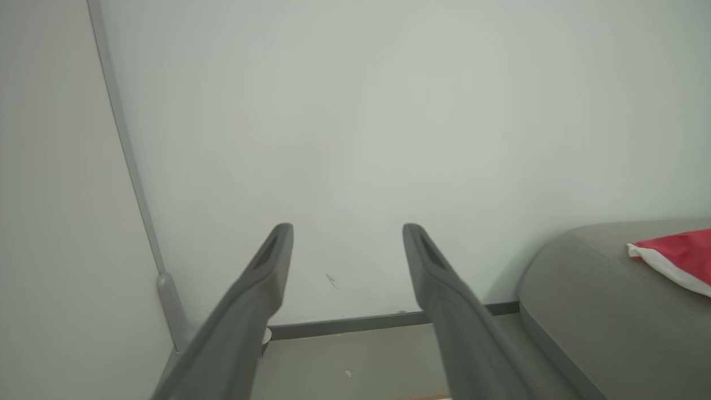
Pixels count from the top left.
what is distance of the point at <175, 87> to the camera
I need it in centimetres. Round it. 41 centimetres
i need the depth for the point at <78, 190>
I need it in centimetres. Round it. 32 centimetres
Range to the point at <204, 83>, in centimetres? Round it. 41 centimetres
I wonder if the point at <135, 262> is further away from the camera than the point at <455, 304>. yes
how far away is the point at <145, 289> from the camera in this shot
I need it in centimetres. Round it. 46 centimetres
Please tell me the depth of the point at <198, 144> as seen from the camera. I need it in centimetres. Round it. 45 centimetres
